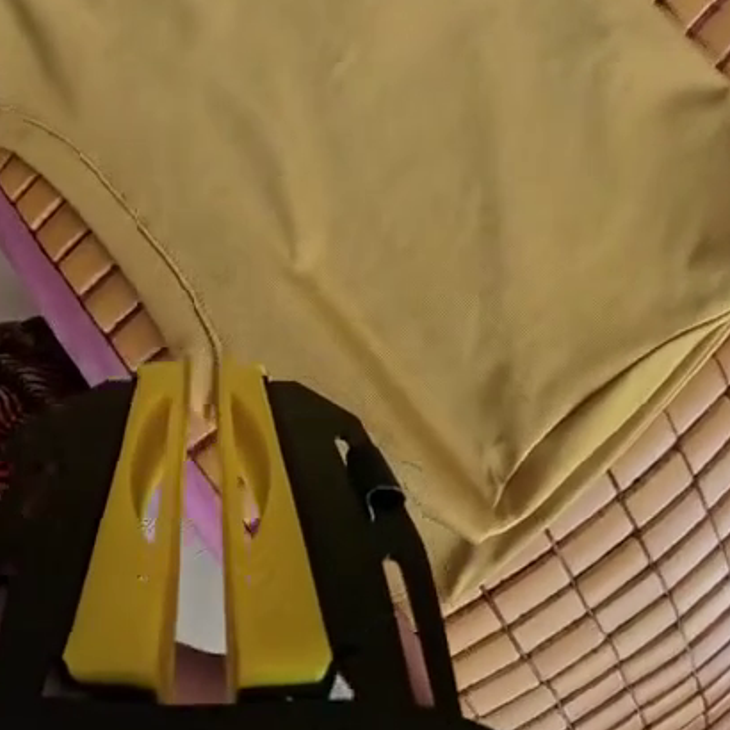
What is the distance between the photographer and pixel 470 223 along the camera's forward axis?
201 mm

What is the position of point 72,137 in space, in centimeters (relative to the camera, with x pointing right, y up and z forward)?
(-12.9, 10.8, 18.8)

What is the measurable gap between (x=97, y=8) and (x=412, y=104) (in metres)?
0.160

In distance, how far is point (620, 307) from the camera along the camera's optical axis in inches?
8.10

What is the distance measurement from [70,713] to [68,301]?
0.652ft

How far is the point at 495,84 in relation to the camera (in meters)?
0.197

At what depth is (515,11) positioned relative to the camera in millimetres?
196

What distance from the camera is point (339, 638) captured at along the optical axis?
0.208ft

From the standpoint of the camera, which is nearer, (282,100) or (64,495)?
(64,495)

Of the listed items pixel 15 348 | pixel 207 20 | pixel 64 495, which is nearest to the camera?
pixel 64 495

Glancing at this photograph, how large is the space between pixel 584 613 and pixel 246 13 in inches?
12.33

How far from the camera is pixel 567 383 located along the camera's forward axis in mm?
207

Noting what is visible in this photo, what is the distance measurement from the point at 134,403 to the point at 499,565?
0.569 feet

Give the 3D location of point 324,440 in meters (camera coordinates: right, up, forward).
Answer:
(-0.007, -0.014, 0.094)

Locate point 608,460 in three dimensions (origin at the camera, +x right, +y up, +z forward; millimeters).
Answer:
(105, -39, 206)

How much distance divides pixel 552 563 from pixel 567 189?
6.19 inches

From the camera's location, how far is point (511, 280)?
203mm

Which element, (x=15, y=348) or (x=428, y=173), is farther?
(x=15, y=348)

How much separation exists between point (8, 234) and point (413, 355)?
0.654ft

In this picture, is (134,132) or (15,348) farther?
(15,348)

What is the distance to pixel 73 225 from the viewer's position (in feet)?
0.631

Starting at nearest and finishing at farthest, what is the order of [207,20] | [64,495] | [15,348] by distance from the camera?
[64,495] → [207,20] → [15,348]

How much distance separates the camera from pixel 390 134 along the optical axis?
196mm
